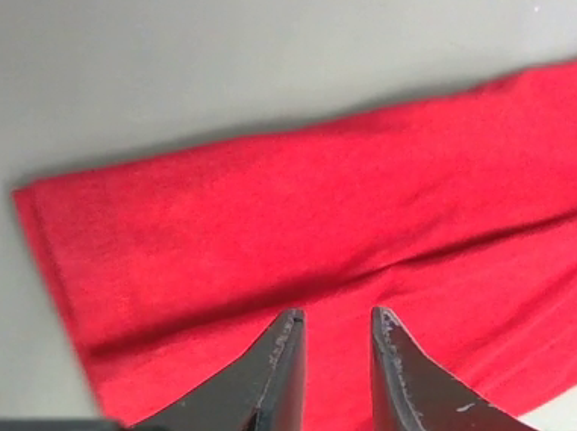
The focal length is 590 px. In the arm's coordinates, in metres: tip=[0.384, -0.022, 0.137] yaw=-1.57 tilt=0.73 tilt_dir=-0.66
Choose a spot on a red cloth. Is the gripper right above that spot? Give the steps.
Red cloth: at (555, 217)
Spot straight below the gripper: (204, 218)
Gap right in the picture ≈ 0.197 m
Gap up in the picture ≈ -0.023 m
Picture right, in the arm's axes = (cos(yaw), sin(yaw)) = (cos(-1.57), sin(-1.57)) = (0.001, -1.000)
Picture up, in the arm's axes = (-sin(yaw), cos(yaw)) = (1.000, 0.001)
Move = gap right × picture right + gap up × picture up = 0.197 × (0.001, -1.000) + (-0.023) × (1.000, 0.001) = (-0.023, -0.197) m
Target = tip + move = (0.384, -0.022) + (-0.023, -0.197) = (0.361, -0.219) m
Distance to move = √((-0.023)² + (-0.197)²) = 0.198 m
Lined up (within 0.02 m)? 0.198 ≥ 0.02, so no
